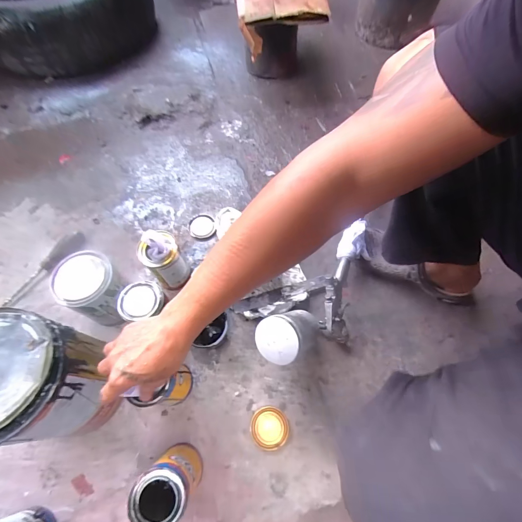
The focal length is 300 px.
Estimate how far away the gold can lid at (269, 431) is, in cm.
52.3
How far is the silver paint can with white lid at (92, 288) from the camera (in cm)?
57.6
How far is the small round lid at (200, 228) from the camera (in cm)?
70.3
